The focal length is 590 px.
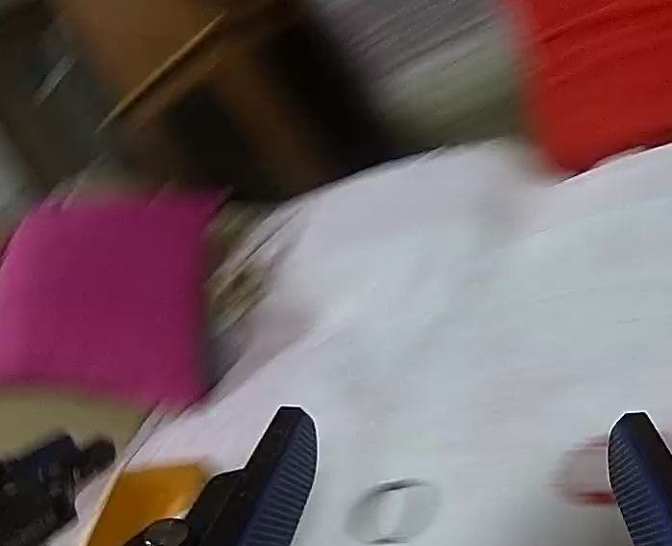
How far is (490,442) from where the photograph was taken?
17.26 inches

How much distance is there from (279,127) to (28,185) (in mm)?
3969

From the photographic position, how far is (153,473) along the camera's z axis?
2.170 feet

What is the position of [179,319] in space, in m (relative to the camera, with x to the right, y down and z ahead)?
(-0.243, 0.070, 0.891)

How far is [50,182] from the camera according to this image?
173.95 inches

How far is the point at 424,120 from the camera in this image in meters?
1.233

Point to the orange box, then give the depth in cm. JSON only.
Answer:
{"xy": [149, 500], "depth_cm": 66.7}

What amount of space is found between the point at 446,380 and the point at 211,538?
48.0cm

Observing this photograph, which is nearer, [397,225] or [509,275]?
[509,275]

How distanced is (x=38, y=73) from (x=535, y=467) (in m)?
5.218

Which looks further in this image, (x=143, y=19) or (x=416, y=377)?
(x=143, y=19)

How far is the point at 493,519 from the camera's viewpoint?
14.87 inches

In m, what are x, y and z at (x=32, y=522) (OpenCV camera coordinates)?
(-0.148, 0.114, 0.235)

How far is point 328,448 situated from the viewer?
0.566 m

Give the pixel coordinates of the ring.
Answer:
(395, 509)

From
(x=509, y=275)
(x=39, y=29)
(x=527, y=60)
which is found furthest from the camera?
(x=39, y=29)

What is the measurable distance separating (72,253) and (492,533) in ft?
2.539

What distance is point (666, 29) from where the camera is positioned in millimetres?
723

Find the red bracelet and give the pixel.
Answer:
[582, 476]

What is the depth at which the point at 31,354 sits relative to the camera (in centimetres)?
80.8
